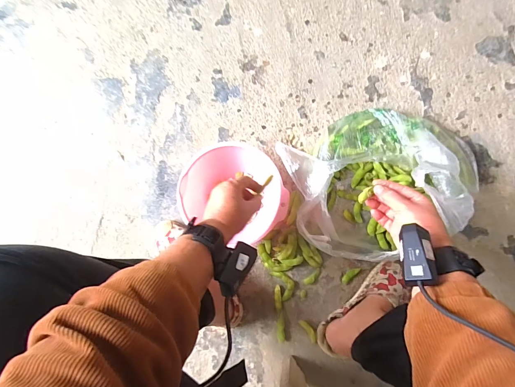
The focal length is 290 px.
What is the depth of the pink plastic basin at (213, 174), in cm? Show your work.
Endpoints: (176, 194), (289, 194)
Real size ≈ 22.7 cm
Size in pixels = 289 − 176 = 113 px
Distance = focal length × real size / size in pixels = 290 × 22.7 / 113 = 58.3 cm
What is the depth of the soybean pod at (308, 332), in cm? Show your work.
Endpoints: (300, 320), (315, 342)
Real size ≈ 5.4 cm
Size in pixels = √((315 − 300)² + (342 − 320)²) = 27 px
Distance = focal length × real size / size in pixels = 290 × 5.4 / 27 = 58.0 cm
